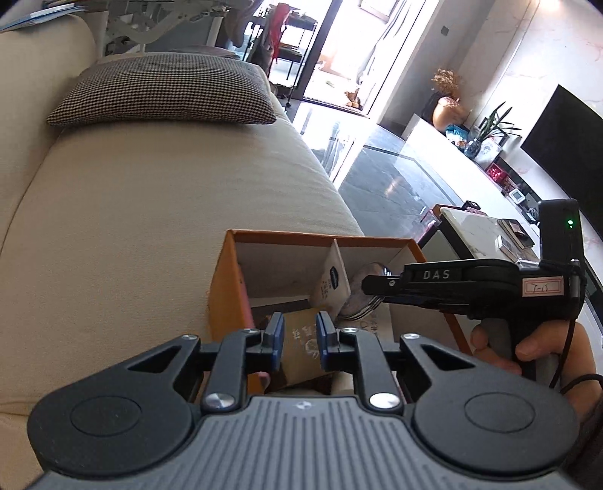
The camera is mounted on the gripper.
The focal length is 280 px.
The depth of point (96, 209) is 12 inches.
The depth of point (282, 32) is 43 inches.
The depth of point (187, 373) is 3 inches.
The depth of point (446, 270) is 7 inches.
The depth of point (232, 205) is 16 inches.
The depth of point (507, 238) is 32 inches.
